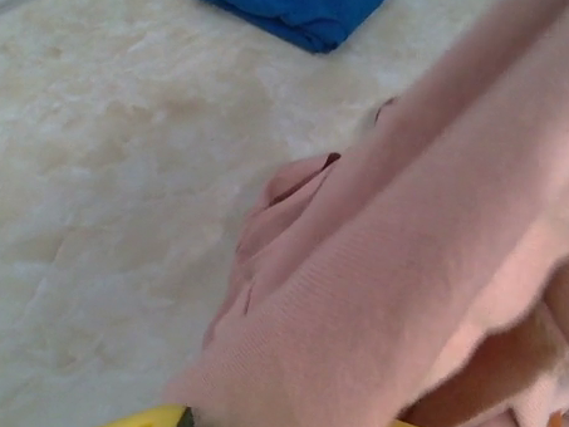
### From pixel x=35, y=79, how far is pixel x=44, y=163?
A) 14.9 centimetres
B) 9.8 centimetres
B)

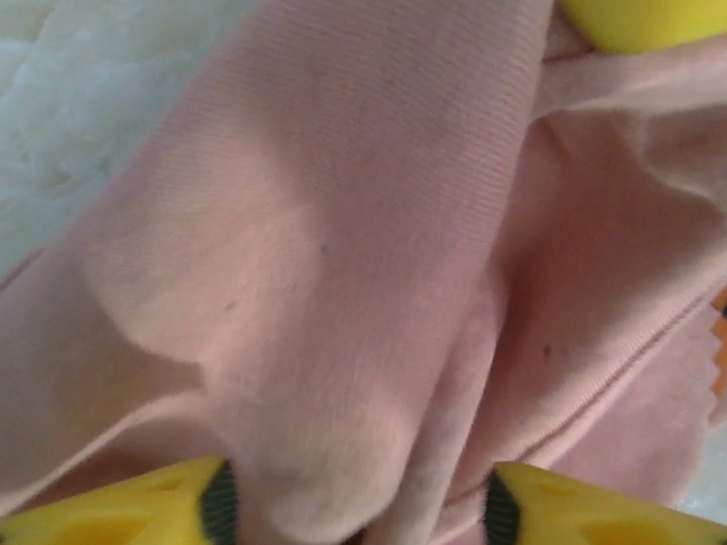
### From pixel x=580, y=26, how far is pixel x=129, y=484?
A) 16.5 centimetres
B) 8.9 centimetres
B)

